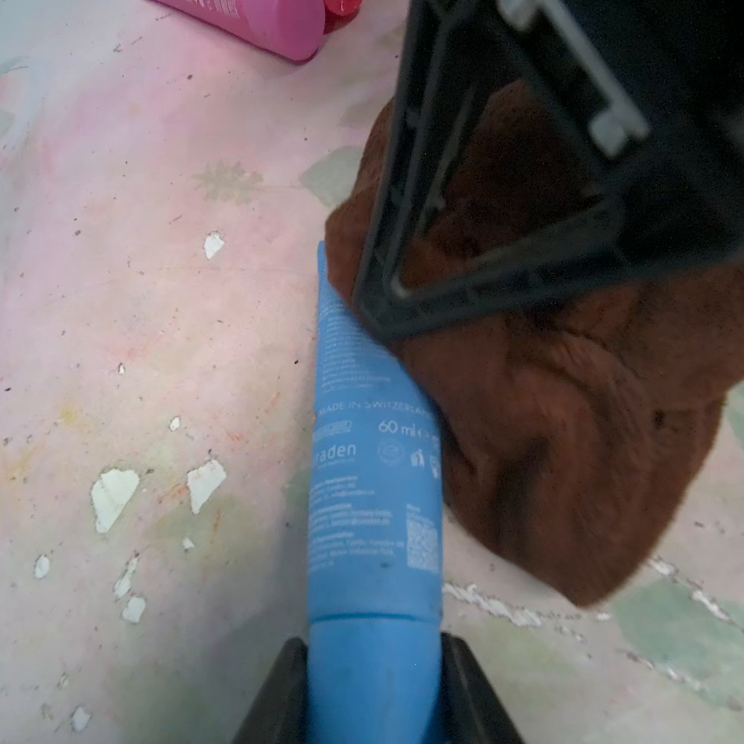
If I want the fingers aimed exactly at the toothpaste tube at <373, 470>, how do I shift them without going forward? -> Left by 0.0 centimetres / up by 3.5 centimetres
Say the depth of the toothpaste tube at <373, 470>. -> 8.9 centimetres
